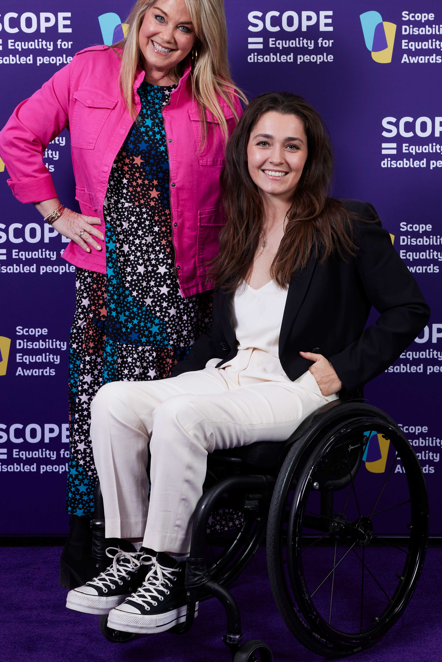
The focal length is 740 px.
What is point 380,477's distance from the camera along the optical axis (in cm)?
288

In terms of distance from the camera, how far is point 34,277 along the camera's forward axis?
271cm

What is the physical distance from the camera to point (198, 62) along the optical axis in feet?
7.20

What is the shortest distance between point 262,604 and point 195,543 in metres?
0.72

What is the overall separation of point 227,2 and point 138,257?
104 centimetres

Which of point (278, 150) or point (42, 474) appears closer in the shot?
point (278, 150)

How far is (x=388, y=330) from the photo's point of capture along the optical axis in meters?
1.89

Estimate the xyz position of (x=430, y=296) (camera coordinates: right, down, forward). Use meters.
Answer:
(0.77, -0.13, 2.75)

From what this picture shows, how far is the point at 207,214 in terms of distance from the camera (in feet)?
7.33

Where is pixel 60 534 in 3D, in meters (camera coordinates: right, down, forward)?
(-0.61, 0.77, 2.85)

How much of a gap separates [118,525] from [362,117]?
1663 millimetres

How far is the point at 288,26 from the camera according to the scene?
259cm

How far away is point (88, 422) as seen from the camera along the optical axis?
2.37m

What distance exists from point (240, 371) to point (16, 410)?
1.14 metres

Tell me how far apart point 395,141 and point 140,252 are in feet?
3.51

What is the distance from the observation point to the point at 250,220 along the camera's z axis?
82.6 inches

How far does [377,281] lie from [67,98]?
1.11 meters

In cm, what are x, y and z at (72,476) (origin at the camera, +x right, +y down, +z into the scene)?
(-48, 47, 240)

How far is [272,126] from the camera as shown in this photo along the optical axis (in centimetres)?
199

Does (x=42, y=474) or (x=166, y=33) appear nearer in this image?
(x=166, y=33)

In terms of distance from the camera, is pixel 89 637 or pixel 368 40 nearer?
pixel 89 637
